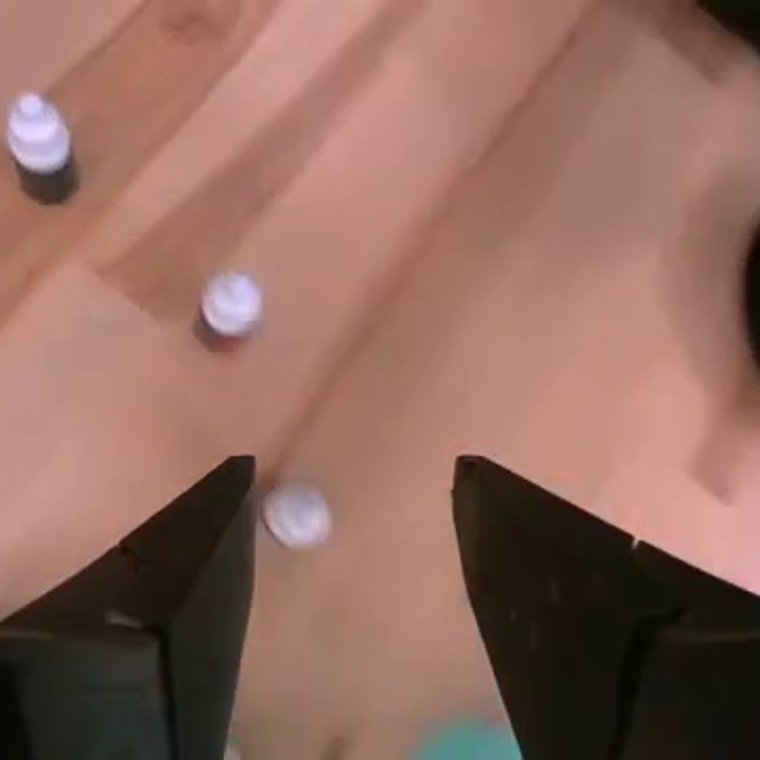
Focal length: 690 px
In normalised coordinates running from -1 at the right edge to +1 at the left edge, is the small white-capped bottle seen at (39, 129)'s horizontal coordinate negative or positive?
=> positive
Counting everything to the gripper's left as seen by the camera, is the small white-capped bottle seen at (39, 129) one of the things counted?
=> yes
